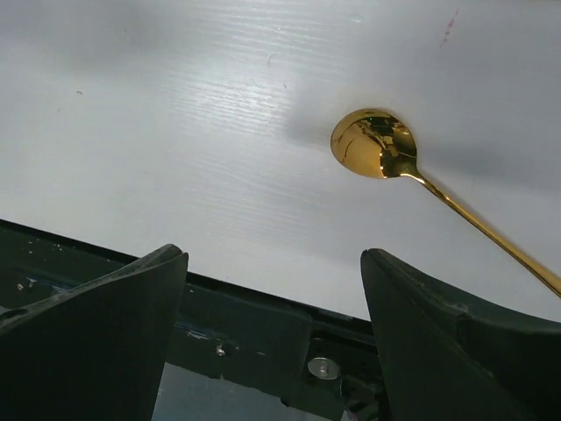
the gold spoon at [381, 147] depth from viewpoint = 19.4 centimeters
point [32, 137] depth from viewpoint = 27.6 centimeters
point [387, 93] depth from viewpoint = 19.0 centimeters
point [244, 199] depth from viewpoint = 25.1 centimeters
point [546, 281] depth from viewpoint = 21.7 centimeters
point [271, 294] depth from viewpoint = 29.0 centimeters
